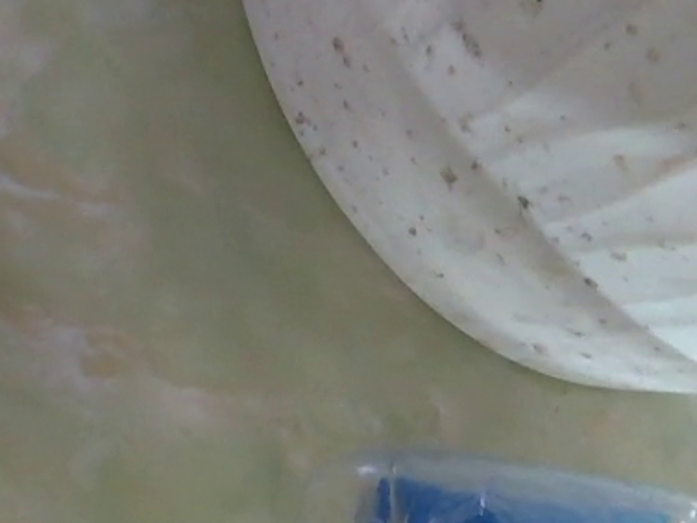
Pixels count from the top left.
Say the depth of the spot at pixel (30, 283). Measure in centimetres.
13cm
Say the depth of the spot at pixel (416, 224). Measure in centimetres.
14cm
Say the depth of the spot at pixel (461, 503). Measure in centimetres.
13cm
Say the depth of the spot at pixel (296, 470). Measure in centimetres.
14cm
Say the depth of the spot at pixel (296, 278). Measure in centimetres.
15cm
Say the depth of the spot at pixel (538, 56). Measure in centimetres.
10cm
